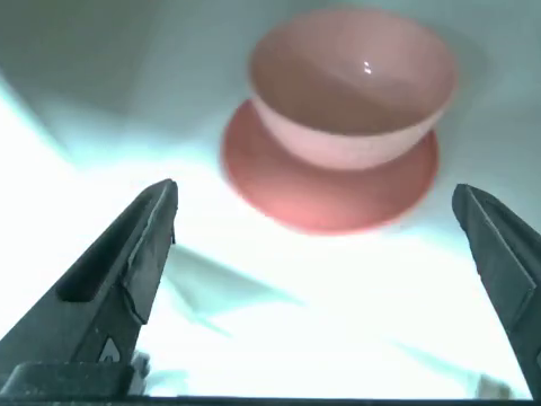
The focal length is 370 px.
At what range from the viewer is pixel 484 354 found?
0.201 m

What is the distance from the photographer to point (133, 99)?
1.183 feet

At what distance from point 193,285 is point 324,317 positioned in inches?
3.56

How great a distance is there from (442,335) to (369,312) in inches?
1.72

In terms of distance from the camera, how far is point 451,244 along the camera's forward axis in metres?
0.242

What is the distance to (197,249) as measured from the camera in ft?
0.856

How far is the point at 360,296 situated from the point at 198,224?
125 mm

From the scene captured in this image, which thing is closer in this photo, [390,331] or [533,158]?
[390,331]

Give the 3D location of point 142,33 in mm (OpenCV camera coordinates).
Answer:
(-141, -189, 414)

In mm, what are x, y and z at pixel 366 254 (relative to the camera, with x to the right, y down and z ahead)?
(65, 35, 243)

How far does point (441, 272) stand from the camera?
23.1cm

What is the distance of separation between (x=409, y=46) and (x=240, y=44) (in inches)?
6.99

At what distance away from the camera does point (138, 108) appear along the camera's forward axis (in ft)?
1.161

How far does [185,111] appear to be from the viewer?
34.8cm

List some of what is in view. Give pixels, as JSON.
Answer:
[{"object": "bowl", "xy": [354, 84]}]

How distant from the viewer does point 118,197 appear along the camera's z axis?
0.297m

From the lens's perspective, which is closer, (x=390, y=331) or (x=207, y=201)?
(x=390, y=331)

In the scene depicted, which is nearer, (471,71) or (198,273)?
(198,273)
